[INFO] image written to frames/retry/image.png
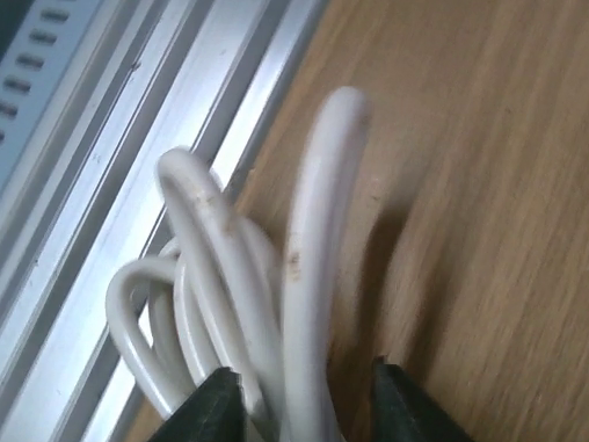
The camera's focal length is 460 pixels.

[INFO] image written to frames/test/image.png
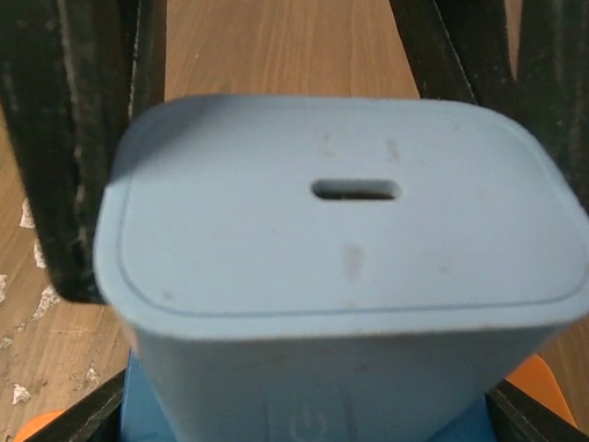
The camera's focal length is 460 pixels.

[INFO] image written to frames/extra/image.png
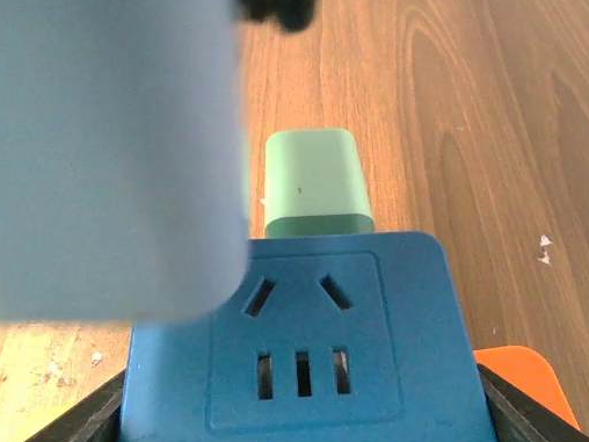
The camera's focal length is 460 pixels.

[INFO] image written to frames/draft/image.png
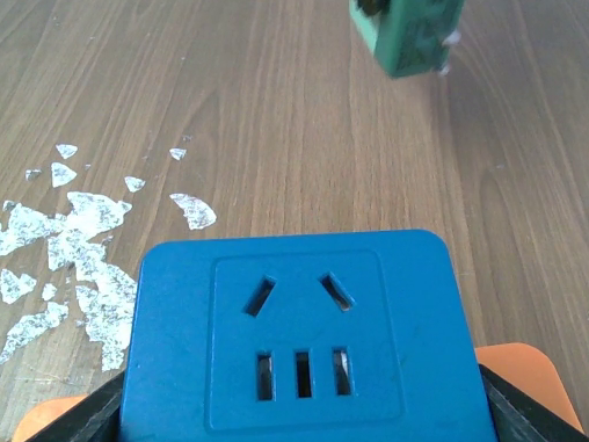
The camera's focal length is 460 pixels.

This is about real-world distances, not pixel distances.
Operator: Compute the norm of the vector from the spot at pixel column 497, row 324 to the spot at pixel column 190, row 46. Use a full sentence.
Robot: The distance of the spot at pixel column 497, row 324 from the spot at pixel column 190, row 46 is about 242mm.
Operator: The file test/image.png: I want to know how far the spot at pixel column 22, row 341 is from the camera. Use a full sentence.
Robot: Looking through the camera, the spot at pixel column 22, row 341 is about 182mm away.
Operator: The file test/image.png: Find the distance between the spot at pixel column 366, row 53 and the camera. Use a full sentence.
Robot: The spot at pixel column 366, row 53 is at a depth of 303mm.
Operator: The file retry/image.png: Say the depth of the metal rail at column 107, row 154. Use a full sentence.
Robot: The metal rail at column 107, row 154 sits 161mm from the camera.
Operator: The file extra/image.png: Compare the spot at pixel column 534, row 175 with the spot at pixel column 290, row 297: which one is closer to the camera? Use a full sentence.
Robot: Between the spot at pixel column 534, row 175 and the spot at pixel column 290, row 297, the one that comes first in depth is the spot at pixel column 290, row 297.
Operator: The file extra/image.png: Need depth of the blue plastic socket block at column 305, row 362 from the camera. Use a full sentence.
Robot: From the look of it, the blue plastic socket block at column 305, row 362 is 76mm from the camera.
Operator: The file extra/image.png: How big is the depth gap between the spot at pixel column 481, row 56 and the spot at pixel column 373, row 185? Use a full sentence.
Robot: From the viewpoint, the spot at pixel column 481, row 56 is farther than the spot at pixel column 373, row 185 by approximately 60mm.
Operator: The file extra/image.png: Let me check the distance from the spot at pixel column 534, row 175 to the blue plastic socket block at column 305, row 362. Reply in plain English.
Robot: Straight-line distance, the spot at pixel column 534, row 175 to the blue plastic socket block at column 305, row 362: 189mm.
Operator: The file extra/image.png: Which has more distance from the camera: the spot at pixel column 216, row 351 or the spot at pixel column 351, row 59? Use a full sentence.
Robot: Given the spot at pixel column 351, row 59 and the spot at pixel column 216, row 351, the farther one from the lens is the spot at pixel column 351, row 59.
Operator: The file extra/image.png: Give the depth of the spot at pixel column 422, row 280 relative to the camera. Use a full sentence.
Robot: The range from the camera to the spot at pixel column 422, row 280 is 84mm.
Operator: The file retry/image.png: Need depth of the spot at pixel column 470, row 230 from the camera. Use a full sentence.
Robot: The depth at the spot at pixel column 470, row 230 is 110mm.
